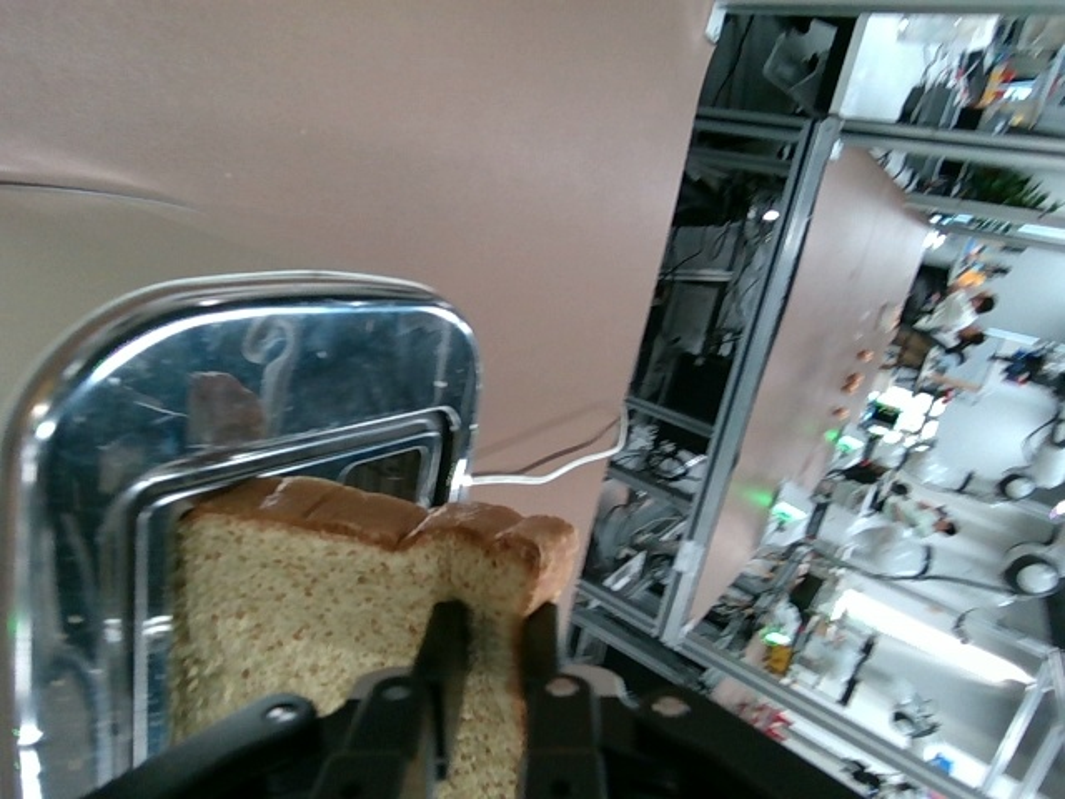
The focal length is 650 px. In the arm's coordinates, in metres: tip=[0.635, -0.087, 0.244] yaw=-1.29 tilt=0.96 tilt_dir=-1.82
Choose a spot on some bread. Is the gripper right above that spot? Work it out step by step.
Bread: at (335, 625)
Where the gripper would land: (98, 369)
Gap right in the picture ≈ -0.025 m, after correcting for the viewing angle (in raw pixels, the point is right of the landing spot)
Gap up in the picture ≈ 0.007 m, after correcting for the viewing angle (in raw pixels, the point is below the landing spot)
Picture right, in the arm's axes = (cos(yaw), sin(yaw)) = (cos(-1.29), sin(-1.29)) = (0.277, -0.961)
Picture up, in the arm's axes = (-sin(yaw), cos(yaw)) = (0.961, 0.277)
Move = gap right · picture right + gap up · picture up = -0.025 · (0.277, -0.961) + 0.007 · (0.961, 0.277) = (0.000, 0.026) m
New position = tip + move = (0.635, -0.087) + (0.000, 0.026) = (0.635, -0.061) m
Length of the move = √(0.000² + 0.026²) = 0.026 m
Lined up (within 0.02 m)? 0.026 ≥ 0.02, so no
